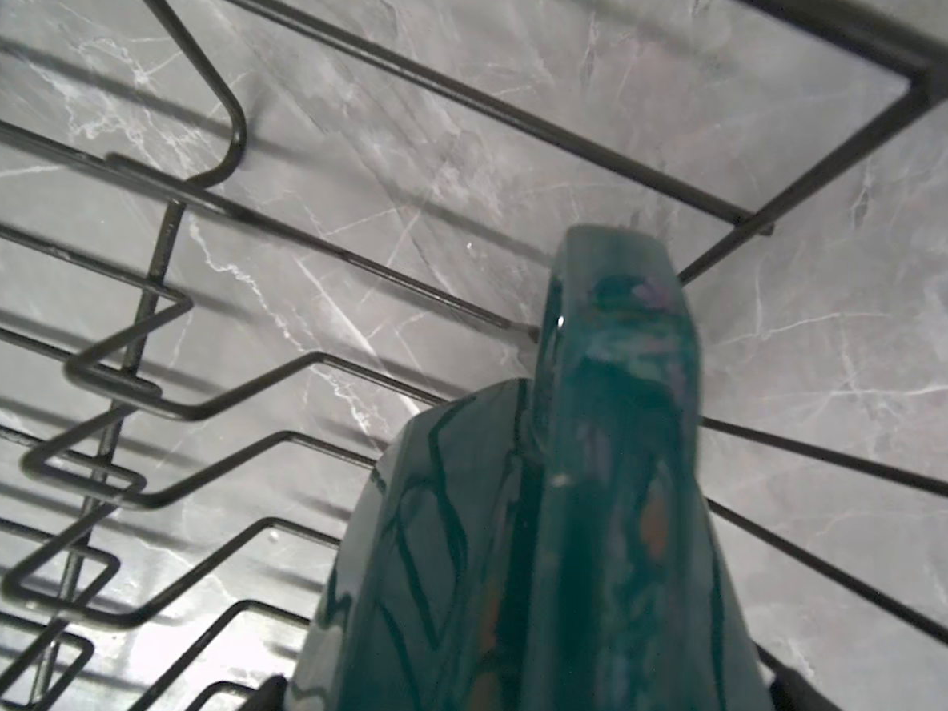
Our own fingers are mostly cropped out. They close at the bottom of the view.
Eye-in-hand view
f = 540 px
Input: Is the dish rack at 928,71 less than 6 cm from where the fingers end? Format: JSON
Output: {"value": false}
